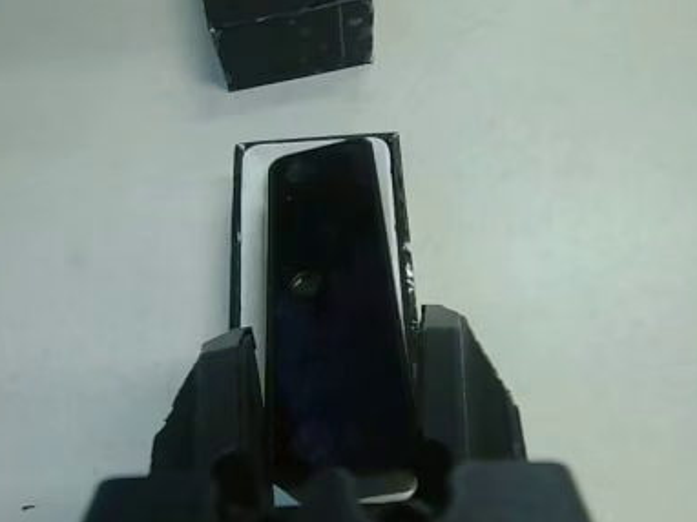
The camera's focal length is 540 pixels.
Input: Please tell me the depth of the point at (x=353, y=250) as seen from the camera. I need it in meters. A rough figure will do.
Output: Estimated at 0.14 m.
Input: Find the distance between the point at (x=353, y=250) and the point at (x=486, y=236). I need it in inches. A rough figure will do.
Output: I get 2 in.
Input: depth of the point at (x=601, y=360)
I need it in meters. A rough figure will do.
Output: The point at (x=601, y=360) sits about 0.15 m away.
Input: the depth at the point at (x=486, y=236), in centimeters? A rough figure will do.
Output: About 17 cm from the camera.
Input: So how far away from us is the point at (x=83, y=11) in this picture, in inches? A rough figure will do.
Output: Estimated at 9 in.
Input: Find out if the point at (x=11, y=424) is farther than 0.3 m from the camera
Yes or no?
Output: No.
